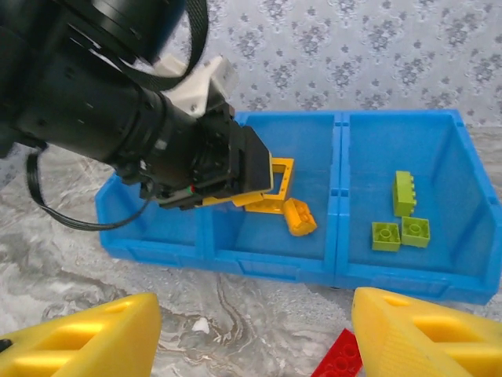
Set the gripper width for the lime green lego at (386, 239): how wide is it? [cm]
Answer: 3.3 centimeters.
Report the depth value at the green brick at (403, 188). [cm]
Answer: 42.8 centimeters.
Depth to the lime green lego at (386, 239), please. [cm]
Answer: 39.1 centimeters.
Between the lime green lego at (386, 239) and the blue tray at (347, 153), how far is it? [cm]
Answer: 12.2 centimeters.
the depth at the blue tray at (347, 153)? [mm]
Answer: 380 millimeters.
